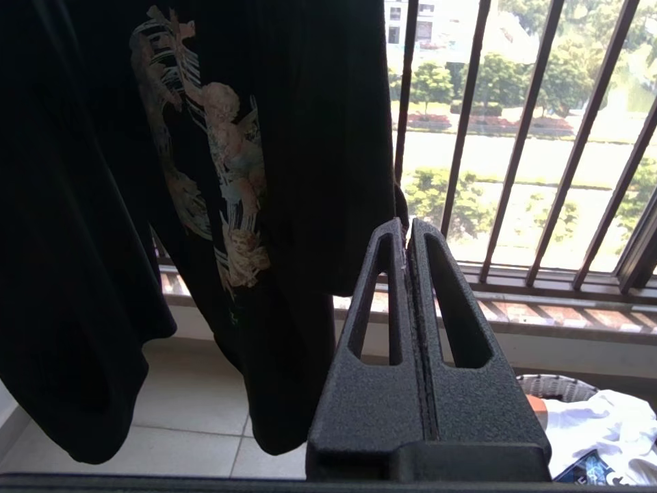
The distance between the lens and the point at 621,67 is 0.89 meters.
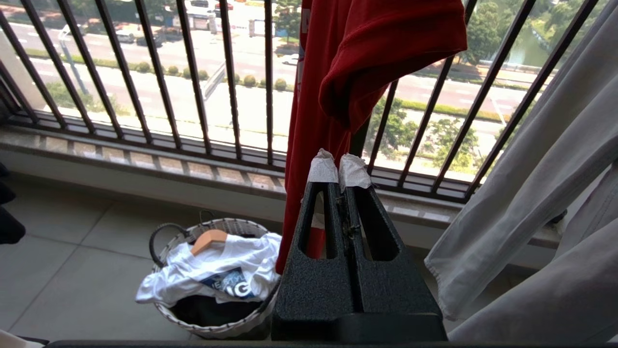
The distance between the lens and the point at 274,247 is 0.87 meters.
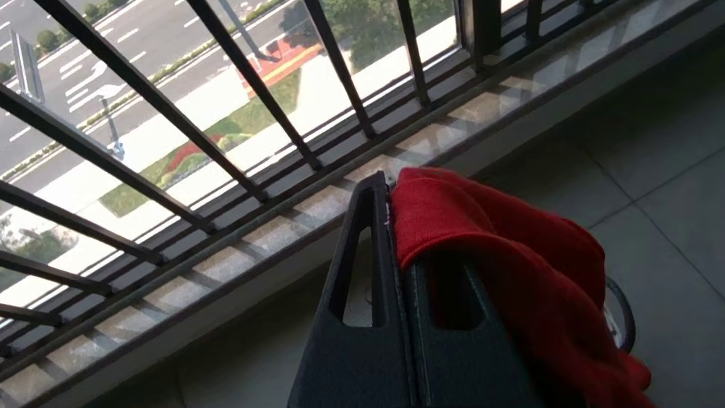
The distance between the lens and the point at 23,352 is 0.99 meters.
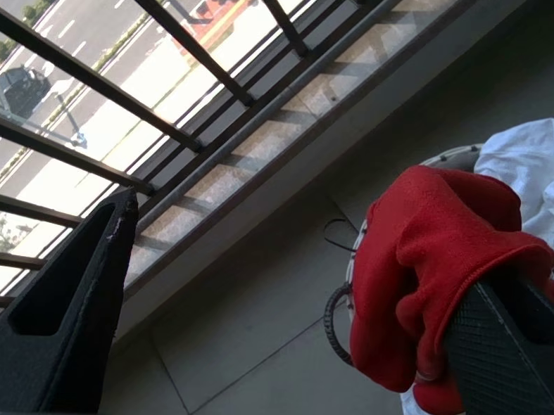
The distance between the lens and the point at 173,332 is 1.15 meters.
